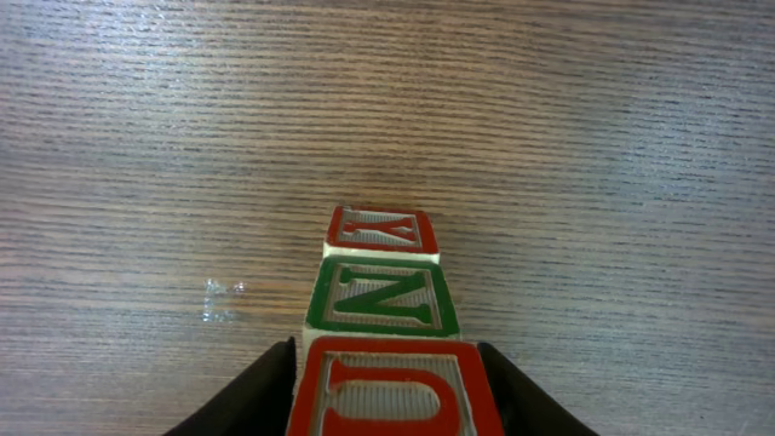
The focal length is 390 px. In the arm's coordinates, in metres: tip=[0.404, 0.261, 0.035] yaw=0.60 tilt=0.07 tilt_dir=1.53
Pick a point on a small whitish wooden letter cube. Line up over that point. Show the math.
Small whitish wooden letter cube: at (380, 297)
Spot straight below the gripper: (379, 269)
Offset right in the image ≈ 0.000 m
Offset up in the image ≈ 0.021 m (as if seen from straight overhead; perspective puts the point's pixel below the landing spot)
Image right, in the arm's axes = (cos(yaw), sin(yaw)) = (cos(0.60), sin(0.60)) = (0.825, 0.565)
Image up, in the arm's axes = (-sin(yaw), cos(yaw)) = (-0.565, 0.825)
Move = offset right · image right + offset up · image up = 0.000 · (0.825, 0.565) + 0.021 · (-0.565, 0.825) = (-0.012, 0.017) m
Target = tip + move = (0.404, 0.261) + (-0.012, 0.017) = (0.392, 0.278) m
Distance to move = √((-0.012)² + 0.017²) = 0.021 m
Lined up before the move (within 0.02 m)? 0.021 ≥ 0.02, so no
